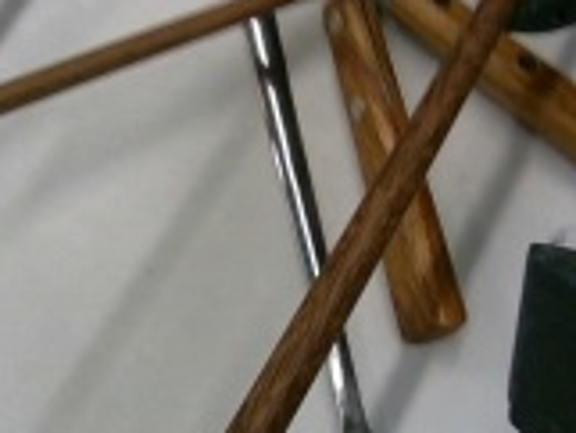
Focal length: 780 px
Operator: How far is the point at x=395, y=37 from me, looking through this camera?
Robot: 22.3 cm
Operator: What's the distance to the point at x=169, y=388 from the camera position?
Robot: 18.3 cm
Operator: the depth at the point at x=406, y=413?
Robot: 18.6 cm
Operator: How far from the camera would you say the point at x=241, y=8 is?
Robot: 19.4 cm
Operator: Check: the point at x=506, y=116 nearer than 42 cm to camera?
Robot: yes
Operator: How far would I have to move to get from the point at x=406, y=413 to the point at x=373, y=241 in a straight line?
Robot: 8.0 cm
